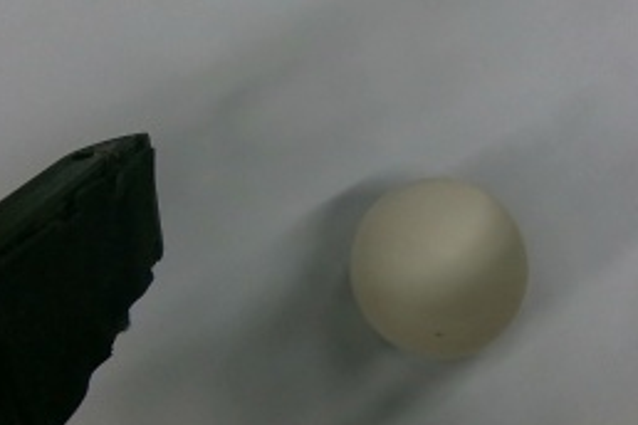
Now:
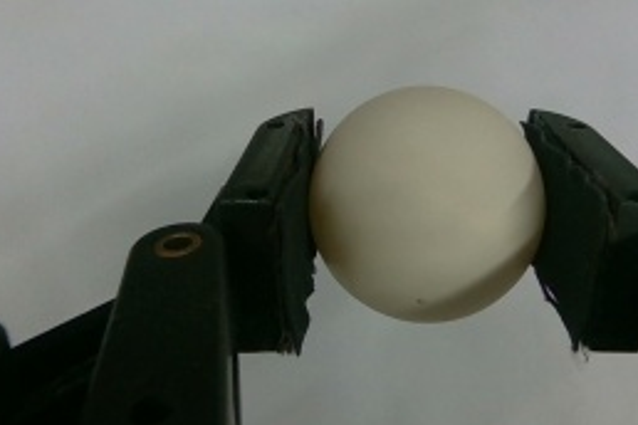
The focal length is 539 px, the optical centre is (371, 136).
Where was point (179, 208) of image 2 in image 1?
hidden
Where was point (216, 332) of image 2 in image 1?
on the gripper
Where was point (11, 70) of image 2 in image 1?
out of view
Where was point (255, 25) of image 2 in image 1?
out of view
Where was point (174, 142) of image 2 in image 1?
[114, 109]
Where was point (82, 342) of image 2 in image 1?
on the gripper
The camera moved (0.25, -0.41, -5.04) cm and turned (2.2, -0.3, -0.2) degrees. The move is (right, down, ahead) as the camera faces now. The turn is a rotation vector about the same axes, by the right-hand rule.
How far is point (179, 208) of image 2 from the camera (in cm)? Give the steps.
Match in image 1: hidden, so can't triangulate
Estimated depth ≈ 19.4 cm
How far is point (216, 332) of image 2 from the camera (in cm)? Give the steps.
Match in image 1: it moves with the camera, so can't triangulate
Estimated depth ≈ 5.6 cm
